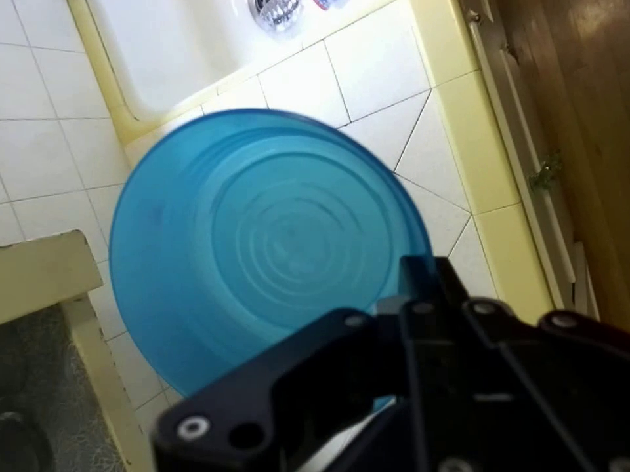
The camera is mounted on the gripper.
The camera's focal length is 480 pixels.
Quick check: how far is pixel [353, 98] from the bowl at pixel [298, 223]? 17.1 inches
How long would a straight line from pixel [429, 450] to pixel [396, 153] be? 21.1 inches
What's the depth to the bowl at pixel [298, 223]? 7.7 inches
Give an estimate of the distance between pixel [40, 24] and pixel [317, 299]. 29.5 inches
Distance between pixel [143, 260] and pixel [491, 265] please 17.8 inches
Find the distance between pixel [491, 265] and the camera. 21.9 inches
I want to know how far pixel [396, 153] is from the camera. 23.0 inches
